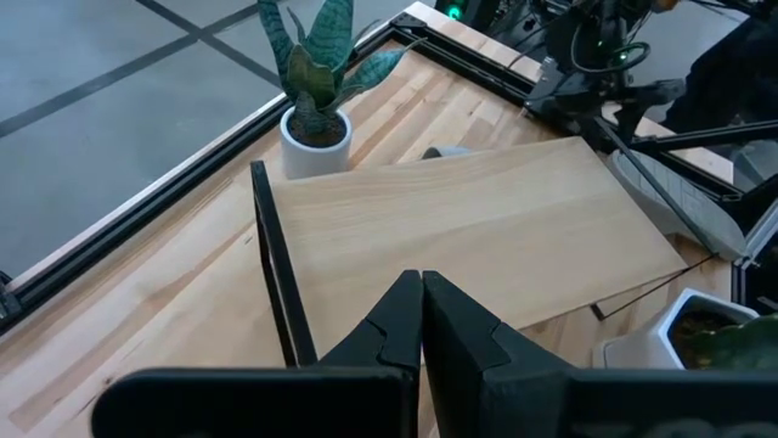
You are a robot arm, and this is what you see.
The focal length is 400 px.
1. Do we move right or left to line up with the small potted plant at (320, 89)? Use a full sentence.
Aligning the TCP with the small potted plant at (320, 89) requires a shift to the left.
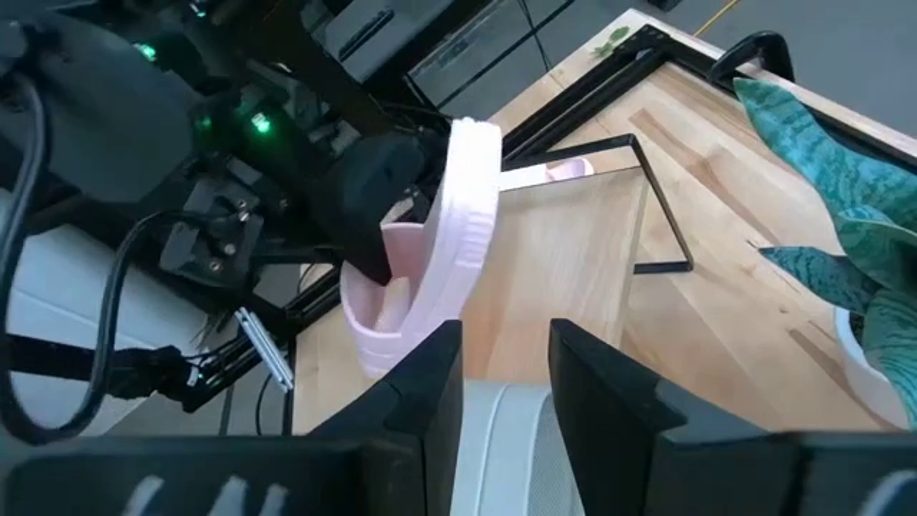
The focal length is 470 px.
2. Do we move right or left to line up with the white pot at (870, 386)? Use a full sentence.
Aligning the TCP with the white pot at (870, 386) requires a shift to the right.
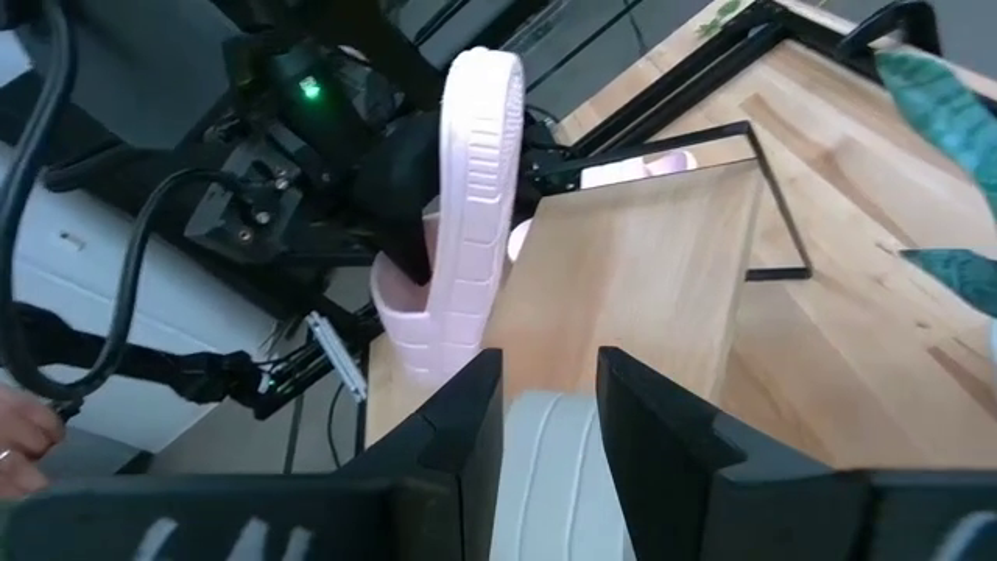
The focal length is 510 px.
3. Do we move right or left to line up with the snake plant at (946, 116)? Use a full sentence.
Aligning the TCP with the snake plant at (946, 116) requires a shift to the right.
